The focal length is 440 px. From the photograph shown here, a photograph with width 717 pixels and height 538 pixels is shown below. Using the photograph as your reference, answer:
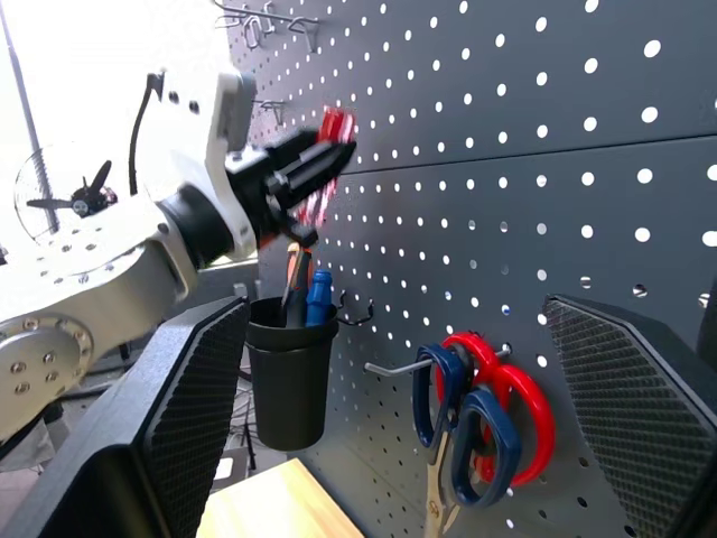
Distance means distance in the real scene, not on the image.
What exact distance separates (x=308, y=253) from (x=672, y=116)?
11.16 inches

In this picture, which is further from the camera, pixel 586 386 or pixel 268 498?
pixel 268 498

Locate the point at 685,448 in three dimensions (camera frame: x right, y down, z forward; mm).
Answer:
(48, 26, 63)

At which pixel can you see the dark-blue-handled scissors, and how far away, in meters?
(443, 404), 0.248 meters

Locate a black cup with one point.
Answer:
(289, 381)

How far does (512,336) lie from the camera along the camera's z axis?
24.2 centimetres

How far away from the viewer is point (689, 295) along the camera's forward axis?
0.540ft

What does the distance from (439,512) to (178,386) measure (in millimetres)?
278

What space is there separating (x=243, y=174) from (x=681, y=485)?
229 mm

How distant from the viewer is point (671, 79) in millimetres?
158

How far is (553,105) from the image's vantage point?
0.197m

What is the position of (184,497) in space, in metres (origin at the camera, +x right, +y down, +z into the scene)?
(-0.026, 0.036, 0.069)

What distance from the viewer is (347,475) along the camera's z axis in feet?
1.625

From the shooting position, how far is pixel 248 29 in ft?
1.618

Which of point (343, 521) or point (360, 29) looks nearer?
point (360, 29)

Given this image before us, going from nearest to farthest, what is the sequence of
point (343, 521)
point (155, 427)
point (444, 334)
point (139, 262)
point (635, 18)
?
1. point (155, 427)
2. point (635, 18)
3. point (139, 262)
4. point (444, 334)
5. point (343, 521)

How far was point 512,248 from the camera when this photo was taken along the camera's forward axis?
230 millimetres

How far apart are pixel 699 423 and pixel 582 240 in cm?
14.8

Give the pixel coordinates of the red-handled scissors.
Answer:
[509, 415]

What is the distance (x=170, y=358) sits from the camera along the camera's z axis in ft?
0.238
